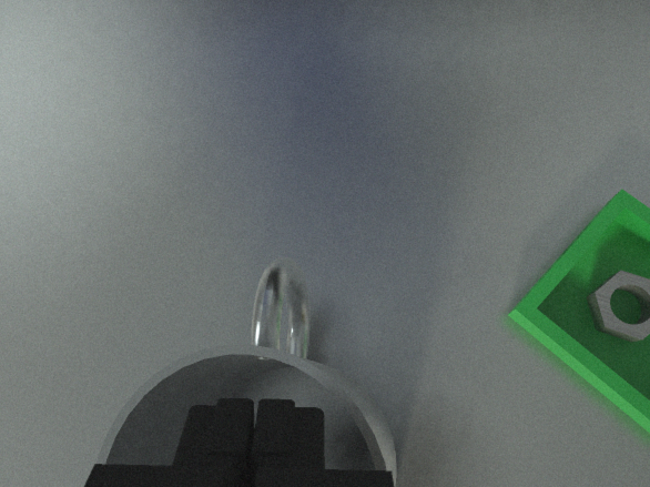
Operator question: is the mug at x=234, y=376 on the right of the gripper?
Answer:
no
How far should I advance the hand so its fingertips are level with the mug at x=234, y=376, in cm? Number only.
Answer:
10.7
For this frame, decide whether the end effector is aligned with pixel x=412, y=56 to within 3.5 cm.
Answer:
no
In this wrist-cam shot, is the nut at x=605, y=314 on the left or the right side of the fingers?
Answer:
right
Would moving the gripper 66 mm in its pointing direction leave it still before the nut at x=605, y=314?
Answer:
yes
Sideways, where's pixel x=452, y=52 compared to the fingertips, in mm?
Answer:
right 82
